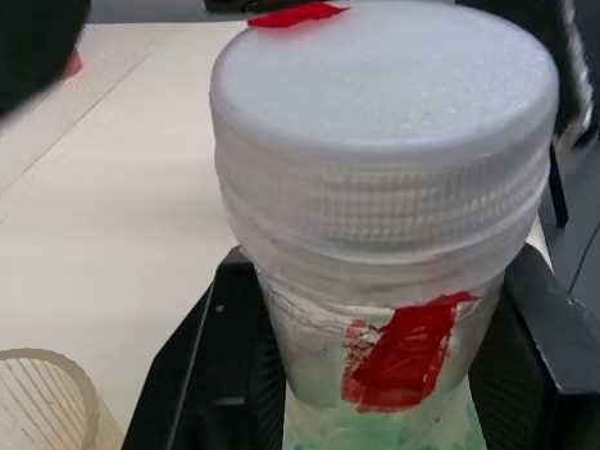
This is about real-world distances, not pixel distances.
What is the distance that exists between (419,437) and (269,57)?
58 mm

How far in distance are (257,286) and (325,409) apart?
0.069 ft

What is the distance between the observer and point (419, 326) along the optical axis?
57 millimetres

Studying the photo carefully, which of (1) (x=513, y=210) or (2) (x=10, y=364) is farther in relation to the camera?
(2) (x=10, y=364)

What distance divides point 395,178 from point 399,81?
13mm

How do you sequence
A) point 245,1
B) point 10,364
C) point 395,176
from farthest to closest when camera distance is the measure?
point 10,364 → point 245,1 → point 395,176

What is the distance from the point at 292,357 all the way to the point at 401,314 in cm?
1.8

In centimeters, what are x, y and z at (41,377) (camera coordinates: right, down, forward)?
(-8.1, 4.8, 16.2)

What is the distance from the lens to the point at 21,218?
36.6cm

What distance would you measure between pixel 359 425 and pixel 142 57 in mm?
578

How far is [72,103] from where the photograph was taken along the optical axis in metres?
0.499

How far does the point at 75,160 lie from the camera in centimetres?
41.7

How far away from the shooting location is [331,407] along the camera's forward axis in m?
0.071

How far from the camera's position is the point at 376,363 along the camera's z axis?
61 mm

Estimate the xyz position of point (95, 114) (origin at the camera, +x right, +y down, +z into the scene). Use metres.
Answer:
(-0.193, -0.104, 0.476)

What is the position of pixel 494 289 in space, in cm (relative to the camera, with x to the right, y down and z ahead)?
(2.4, 0.8, 6.1)

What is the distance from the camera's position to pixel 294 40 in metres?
0.059

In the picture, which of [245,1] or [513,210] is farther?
[245,1]

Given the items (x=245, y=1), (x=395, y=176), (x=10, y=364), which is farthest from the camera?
(x=10, y=364)

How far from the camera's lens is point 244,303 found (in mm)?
65

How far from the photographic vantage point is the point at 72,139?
1.461 feet

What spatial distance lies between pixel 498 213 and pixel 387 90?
1.7cm
